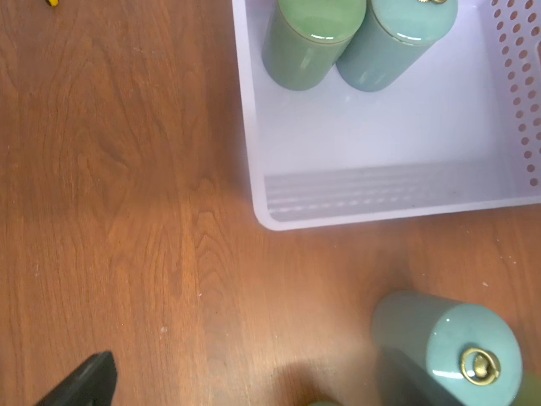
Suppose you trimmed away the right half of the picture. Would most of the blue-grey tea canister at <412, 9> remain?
no

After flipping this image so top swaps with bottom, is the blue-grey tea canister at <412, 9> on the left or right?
right

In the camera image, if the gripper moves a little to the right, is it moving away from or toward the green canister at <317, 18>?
toward

